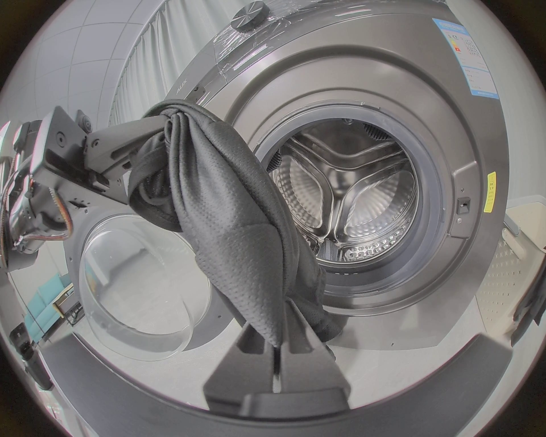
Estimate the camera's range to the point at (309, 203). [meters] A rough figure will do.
That's 0.55 meters.
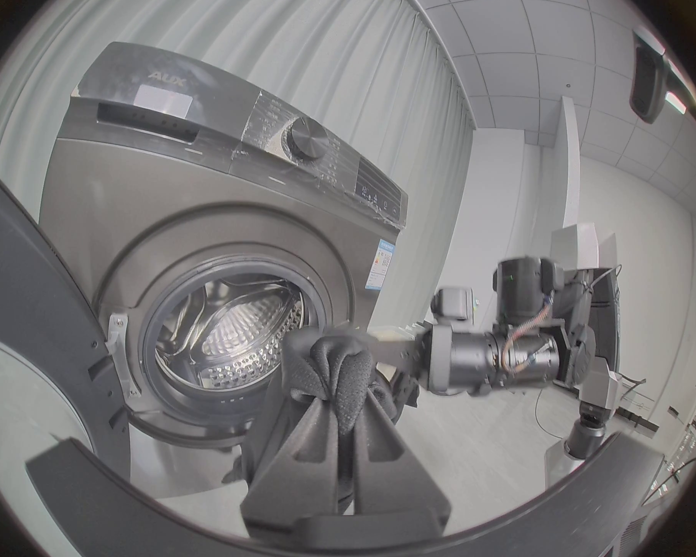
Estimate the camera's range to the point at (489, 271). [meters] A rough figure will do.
That's 2.09 meters.
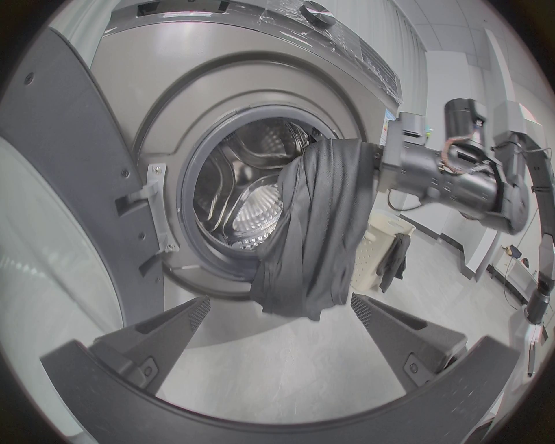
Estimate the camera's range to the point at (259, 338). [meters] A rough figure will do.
That's 0.44 meters.
